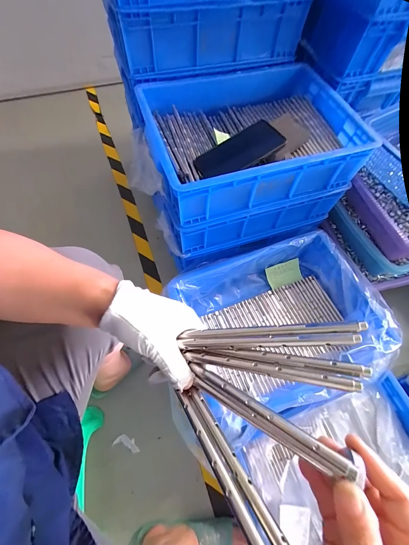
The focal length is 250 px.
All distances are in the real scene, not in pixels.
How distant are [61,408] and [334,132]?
2.309 ft

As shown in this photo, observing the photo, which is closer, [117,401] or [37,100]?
[117,401]

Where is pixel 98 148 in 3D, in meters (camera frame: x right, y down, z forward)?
(-0.448, -0.524, 1.043)

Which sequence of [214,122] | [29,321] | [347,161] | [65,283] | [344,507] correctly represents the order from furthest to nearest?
[214,122], [347,161], [29,321], [65,283], [344,507]

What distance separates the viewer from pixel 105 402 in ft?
2.062

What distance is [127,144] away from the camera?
108.4cm

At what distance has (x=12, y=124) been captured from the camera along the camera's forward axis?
1.109 metres

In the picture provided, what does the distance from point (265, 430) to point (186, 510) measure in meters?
0.536

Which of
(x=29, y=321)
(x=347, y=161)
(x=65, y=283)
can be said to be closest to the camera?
(x=65, y=283)

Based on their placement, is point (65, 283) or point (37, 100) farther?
point (37, 100)

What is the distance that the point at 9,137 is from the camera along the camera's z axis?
3.646ft

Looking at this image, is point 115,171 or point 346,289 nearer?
point 346,289

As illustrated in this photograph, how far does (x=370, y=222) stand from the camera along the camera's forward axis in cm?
65.2

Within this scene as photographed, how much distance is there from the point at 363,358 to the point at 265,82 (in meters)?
0.667

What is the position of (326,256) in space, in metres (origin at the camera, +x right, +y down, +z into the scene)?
(0.305, -0.040, 0.616)

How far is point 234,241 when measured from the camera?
1.956 ft

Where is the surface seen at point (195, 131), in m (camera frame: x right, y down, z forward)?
(-0.019, -0.292, 0.510)

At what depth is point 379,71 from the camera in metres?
0.559

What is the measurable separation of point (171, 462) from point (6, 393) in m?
0.527

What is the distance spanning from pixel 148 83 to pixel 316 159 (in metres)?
0.379

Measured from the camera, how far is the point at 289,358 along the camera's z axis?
0.195 metres

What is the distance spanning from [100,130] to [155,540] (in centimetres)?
135.8

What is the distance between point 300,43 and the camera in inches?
22.72
